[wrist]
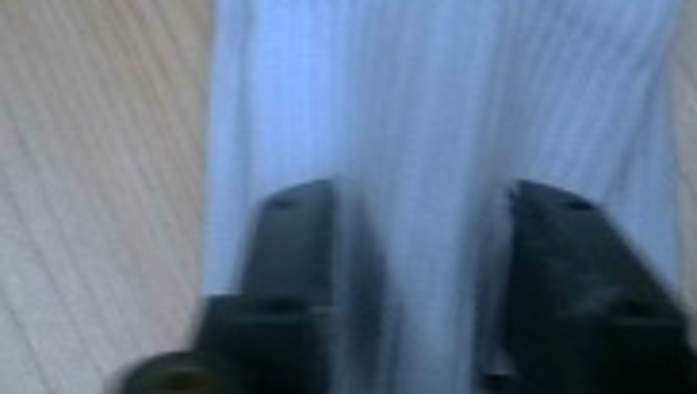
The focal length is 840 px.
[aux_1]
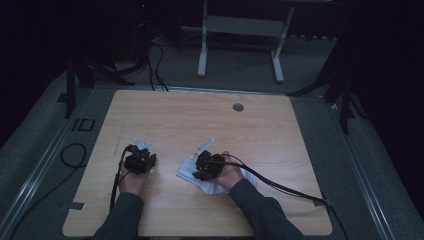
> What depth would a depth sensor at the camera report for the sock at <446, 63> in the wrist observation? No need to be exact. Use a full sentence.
The distance between the camera and the sock at <446, 63> in the wrist observation comes out to 0.10 m.
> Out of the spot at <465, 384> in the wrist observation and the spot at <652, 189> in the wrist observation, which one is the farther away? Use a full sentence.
Between the spot at <465, 384> in the wrist observation and the spot at <652, 189> in the wrist observation, the more distant from the lens is the spot at <652, 189> in the wrist observation.
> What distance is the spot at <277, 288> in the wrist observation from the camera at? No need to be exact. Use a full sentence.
Along the camera's viewing axis, the spot at <277, 288> in the wrist observation is 0.08 m out.
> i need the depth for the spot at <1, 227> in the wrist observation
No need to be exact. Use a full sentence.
The spot at <1, 227> in the wrist observation is at a depth of 0.13 m.
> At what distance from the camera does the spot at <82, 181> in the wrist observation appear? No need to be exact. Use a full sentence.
As far as I can tell, the spot at <82, 181> in the wrist observation is 0.13 m from the camera.
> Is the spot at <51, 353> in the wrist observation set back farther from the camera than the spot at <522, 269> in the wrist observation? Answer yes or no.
Yes.
